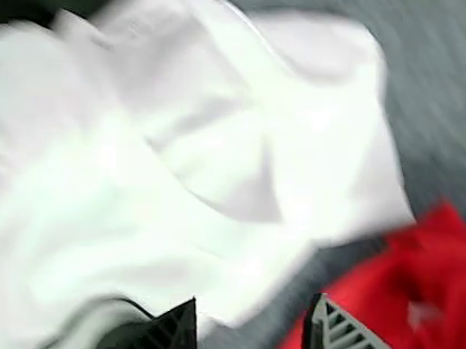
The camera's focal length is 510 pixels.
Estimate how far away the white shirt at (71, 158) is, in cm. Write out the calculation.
True size ≈ 12.6 cm
Opposite edges: (5, 25), (147, 310)
Size in pixels = √((147 − 5)² + (310 − 25)²) = 318 px
Depth = focal length × true size / size in pixels = 510 × 12.6 / 318 = 20.2 cm
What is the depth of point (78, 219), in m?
0.204
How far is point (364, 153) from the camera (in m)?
0.221
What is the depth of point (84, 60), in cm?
20.1
